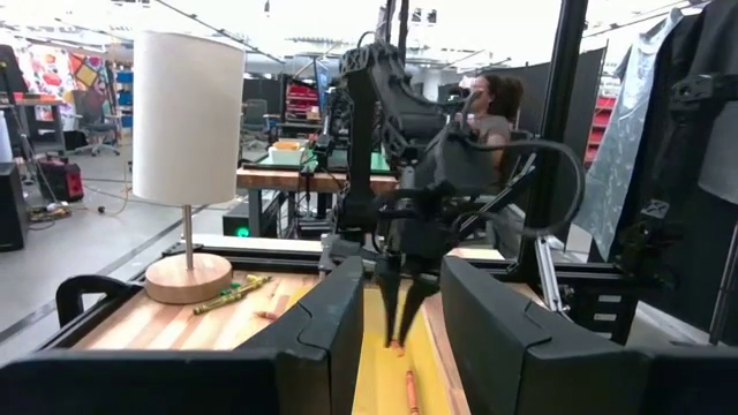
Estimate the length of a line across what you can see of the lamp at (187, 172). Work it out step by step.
Actual size ~ 41.1 cm
Endpoints: (186, 302), (189, 36)
Size in the image = sqrt((189 - 186)**2 + (302 - 36)**2) = 266 px
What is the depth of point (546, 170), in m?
0.71
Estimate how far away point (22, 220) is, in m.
2.89
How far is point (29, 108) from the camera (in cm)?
463.4
